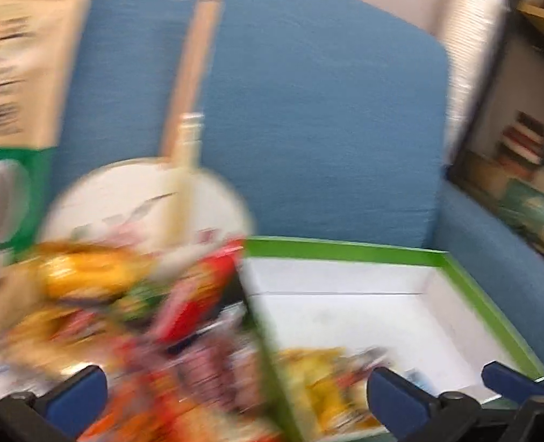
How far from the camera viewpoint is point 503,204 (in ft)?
1.74

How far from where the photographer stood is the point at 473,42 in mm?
457

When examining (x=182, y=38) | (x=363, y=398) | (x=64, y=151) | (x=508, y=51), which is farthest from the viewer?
(x=508, y=51)

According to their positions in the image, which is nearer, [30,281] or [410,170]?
[30,281]

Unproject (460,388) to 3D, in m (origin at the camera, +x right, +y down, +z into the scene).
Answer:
(0.203, 0.168, 0.362)

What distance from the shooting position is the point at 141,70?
0.30 metres

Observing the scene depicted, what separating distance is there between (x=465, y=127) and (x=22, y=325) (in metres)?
0.58

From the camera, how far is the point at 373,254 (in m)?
0.43

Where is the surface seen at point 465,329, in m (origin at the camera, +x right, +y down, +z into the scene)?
(0.226, 0.117, 0.413)

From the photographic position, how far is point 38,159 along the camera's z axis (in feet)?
0.83

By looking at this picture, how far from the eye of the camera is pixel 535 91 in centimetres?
61.7

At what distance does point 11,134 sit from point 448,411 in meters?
0.29

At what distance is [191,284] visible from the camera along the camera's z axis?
26.2 centimetres

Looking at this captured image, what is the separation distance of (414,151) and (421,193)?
0.05 m

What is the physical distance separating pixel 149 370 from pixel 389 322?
0.28m

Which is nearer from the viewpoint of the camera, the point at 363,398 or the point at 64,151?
the point at 363,398

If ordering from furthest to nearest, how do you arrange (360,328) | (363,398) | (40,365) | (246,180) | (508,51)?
(508,51) → (360,328) → (246,180) → (363,398) → (40,365)

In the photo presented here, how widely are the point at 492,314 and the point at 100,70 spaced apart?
0.45 meters

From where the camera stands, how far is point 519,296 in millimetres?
364

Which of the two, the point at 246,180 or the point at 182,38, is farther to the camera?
the point at 246,180

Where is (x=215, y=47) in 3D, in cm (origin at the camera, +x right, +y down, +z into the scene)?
(-4.6, -15.4, 32.8)

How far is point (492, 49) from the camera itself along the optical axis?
47.6 cm

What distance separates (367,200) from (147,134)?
239mm
